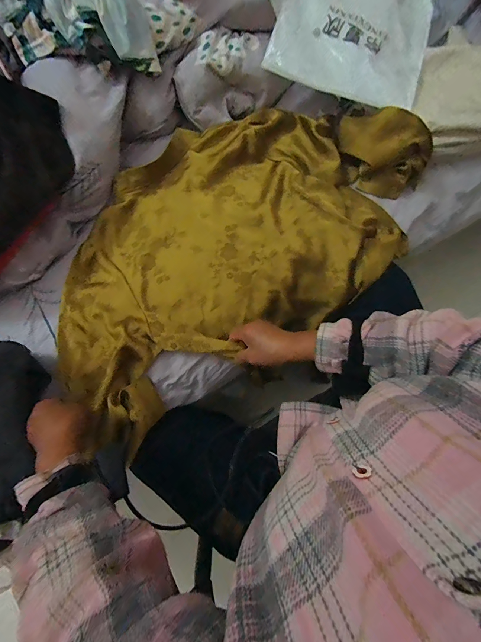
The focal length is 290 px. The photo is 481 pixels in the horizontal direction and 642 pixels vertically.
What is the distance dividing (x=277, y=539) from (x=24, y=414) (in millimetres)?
420

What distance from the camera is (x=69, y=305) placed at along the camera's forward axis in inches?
20.98

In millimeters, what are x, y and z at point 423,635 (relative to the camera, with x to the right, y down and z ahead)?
(88, 151, 138)

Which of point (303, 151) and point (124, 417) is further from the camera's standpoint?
point (303, 151)

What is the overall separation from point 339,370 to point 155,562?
0.328 m

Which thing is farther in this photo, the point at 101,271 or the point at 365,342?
the point at 101,271

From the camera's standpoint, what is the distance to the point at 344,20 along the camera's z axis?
0.549m

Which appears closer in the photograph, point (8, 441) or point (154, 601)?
point (154, 601)

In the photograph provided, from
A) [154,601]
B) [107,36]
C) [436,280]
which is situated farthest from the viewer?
[436,280]

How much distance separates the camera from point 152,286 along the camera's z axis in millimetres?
543

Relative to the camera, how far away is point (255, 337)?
0.454 meters

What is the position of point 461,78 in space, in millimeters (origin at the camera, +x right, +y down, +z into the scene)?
(428, -469, 557)

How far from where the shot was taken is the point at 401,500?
0.650ft

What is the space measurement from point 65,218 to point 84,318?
193mm

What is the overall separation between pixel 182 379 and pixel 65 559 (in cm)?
30.6

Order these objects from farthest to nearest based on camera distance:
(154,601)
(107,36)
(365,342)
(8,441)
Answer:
(107,36), (8,441), (365,342), (154,601)

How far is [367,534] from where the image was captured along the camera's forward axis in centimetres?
18.8

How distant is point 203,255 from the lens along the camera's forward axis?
21.81 inches

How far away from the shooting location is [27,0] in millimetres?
449

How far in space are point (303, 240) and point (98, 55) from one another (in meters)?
0.480

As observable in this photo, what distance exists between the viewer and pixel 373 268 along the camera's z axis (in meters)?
0.563

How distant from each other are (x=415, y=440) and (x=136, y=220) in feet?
1.868

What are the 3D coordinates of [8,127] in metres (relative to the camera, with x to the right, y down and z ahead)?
(-0.360, -0.300, 0.445)
